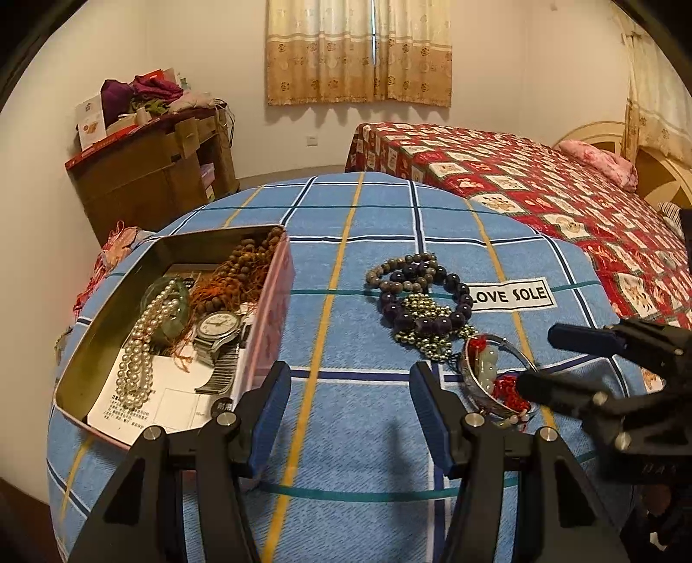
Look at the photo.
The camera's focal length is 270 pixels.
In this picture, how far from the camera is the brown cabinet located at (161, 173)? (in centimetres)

roughly 80.0 cm

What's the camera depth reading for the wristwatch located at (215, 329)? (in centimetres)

roughly 17.0 cm

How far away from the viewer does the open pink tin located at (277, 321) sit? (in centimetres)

roughly 17.7 cm

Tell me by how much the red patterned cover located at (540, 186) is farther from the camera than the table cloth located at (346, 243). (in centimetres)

roughly 19.2 cm

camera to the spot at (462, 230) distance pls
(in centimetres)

roughly 27.7 cm

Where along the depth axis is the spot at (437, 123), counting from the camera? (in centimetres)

roughly 186.3 cm

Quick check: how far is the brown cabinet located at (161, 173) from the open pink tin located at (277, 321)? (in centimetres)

roughly 108.9 cm

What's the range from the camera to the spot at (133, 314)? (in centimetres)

roughly 18.7 cm

